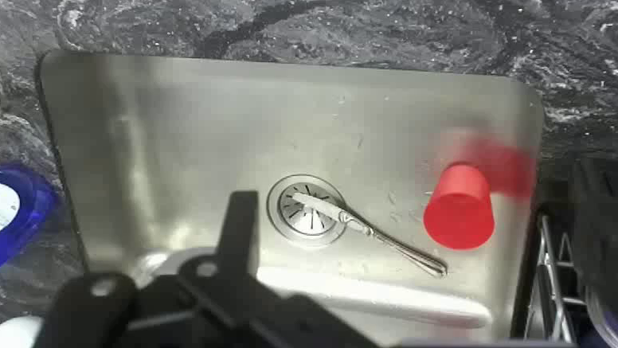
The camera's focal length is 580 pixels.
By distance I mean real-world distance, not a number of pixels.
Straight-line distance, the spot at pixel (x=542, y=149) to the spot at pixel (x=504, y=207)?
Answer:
approx. 19.7 cm
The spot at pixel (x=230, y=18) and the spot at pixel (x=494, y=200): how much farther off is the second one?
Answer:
approx. 19.0 cm
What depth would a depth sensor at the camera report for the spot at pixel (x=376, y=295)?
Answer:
approx. 79.7 cm
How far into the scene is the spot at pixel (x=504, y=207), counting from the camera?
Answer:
approx. 71.2 cm
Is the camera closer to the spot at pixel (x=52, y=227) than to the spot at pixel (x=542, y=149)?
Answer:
no
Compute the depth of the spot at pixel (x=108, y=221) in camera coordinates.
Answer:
approx. 81.3 cm
